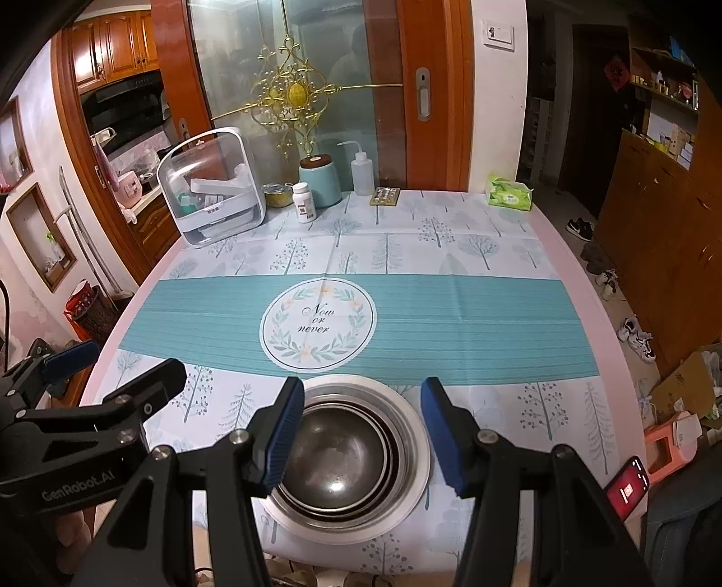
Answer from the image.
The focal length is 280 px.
The z-distance from the camera to the white plate at (x=419, y=487) is 27.4 centimetres.
The range from the camera to point (x=562, y=137) is 198.0 centimetres.
A straight line from the white plate at (x=419, y=487) to point (x=207, y=389) would be 34.8 centimetres long.
The distance separating point (x=197, y=366) and point (x=345, y=339) is roughly 26.8 centimetres.
Between point (x=197, y=366) and point (x=374, y=524), the one more in the foreground is point (x=374, y=524).
